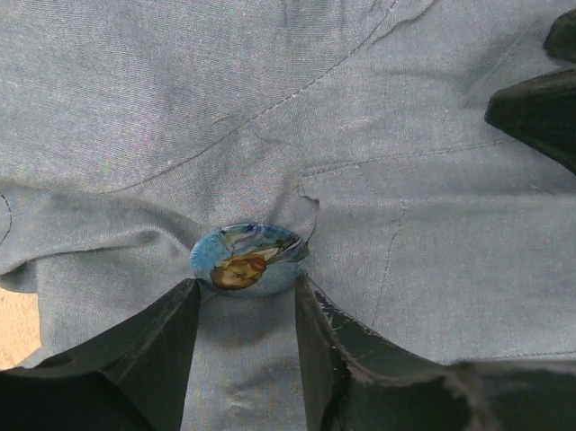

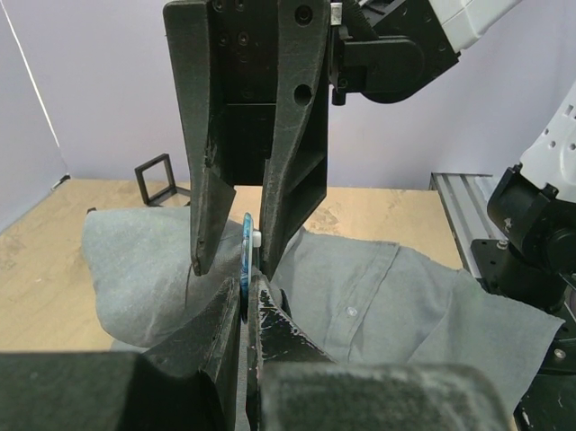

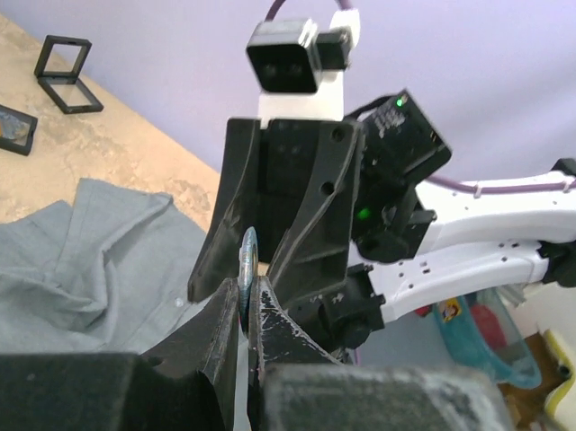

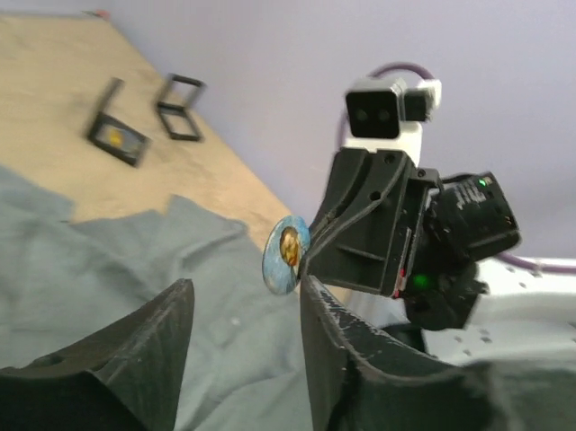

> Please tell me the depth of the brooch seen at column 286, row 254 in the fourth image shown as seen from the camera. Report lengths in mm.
approximately 205 mm
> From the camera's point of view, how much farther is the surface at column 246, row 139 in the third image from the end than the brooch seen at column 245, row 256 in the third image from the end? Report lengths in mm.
approximately 68 mm
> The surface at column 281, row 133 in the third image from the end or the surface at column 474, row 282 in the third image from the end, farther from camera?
the surface at column 474, row 282 in the third image from the end
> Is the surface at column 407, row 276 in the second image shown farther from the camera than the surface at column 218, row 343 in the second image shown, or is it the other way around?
the surface at column 407, row 276 in the second image shown
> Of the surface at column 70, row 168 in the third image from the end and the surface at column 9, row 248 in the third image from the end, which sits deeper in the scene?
the surface at column 70, row 168 in the third image from the end
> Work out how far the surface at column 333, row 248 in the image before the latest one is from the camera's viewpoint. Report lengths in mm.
approximately 233 mm
